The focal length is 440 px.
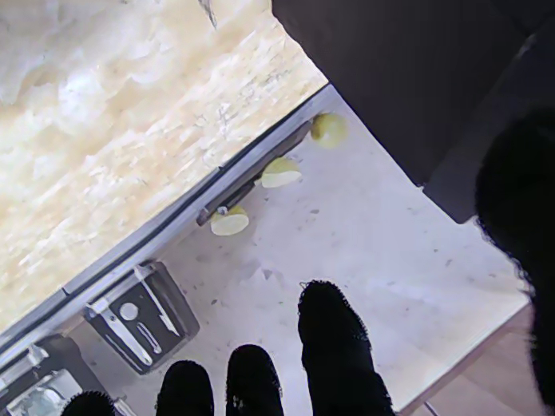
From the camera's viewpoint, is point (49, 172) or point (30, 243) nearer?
point (49, 172)

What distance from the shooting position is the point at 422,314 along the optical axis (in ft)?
1.478

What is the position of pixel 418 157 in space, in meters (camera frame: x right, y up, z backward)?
(0.075, 0.026, -0.230)

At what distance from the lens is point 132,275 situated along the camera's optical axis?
0.545 metres

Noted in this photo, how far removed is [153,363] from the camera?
515mm

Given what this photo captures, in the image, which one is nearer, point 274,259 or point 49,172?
point 49,172

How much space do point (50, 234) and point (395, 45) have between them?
0.292m

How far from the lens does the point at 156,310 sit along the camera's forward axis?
0.531 metres

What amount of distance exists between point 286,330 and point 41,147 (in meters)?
0.323

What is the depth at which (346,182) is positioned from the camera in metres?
0.514

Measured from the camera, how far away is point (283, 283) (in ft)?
1.642

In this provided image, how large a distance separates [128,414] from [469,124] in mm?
497

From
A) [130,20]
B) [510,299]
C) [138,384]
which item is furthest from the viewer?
[138,384]

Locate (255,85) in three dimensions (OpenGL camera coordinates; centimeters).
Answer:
(-1.8, 10.1, -36.8)

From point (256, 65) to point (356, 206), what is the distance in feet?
0.726

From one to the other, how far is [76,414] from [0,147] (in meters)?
0.163

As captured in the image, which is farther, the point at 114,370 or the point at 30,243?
the point at 114,370

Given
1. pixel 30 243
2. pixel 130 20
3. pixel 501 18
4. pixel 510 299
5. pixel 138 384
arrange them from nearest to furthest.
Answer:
pixel 501 18
pixel 130 20
pixel 30 243
pixel 510 299
pixel 138 384

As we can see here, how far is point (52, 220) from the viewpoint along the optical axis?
33.1cm

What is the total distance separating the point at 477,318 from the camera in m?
0.435

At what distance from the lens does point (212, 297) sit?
51.9cm

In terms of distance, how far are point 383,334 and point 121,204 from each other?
0.294m

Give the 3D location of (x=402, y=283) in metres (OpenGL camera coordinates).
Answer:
(0.136, -0.082, -0.464)
